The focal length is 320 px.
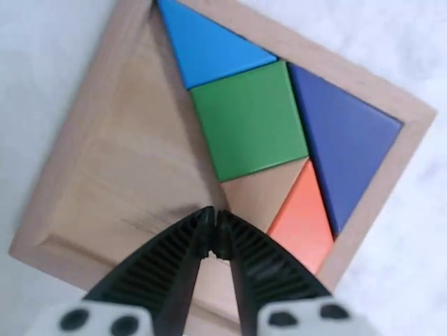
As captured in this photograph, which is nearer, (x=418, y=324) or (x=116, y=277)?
(x=116, y=277)

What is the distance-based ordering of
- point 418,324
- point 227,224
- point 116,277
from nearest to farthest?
1. point 116,277
2. point 227,224
3. point 418,324

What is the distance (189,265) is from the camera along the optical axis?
0.10 meters

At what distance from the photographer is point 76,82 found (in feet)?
0.41

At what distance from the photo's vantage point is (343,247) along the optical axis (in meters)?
0.12

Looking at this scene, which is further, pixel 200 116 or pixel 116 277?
pixel 200 116

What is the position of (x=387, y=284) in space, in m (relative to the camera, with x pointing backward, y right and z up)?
(-0.135, 0.071, -0.051)

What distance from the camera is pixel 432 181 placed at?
128 millimetres

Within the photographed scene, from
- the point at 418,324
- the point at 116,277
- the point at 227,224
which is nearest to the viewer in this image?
the point at 116,277

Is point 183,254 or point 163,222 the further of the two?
point 163,222

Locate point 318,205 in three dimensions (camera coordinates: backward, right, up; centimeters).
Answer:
(-12.1, 3.8, -1.6)

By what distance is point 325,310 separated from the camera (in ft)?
0.24

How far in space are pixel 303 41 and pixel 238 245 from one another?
0.08 metres

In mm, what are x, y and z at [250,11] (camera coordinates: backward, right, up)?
(-117, 11, 56)

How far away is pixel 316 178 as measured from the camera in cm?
12.1

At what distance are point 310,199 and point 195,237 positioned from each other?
4.7 centimetres

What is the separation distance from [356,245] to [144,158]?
8.9 centimetres

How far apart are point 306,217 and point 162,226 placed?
5.7 centimetres

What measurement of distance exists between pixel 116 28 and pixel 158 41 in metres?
0.02

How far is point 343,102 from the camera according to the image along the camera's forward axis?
118 mm

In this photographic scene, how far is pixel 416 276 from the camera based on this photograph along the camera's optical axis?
0.13 m

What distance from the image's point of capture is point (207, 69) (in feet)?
0.38

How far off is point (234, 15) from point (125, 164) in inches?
2.77
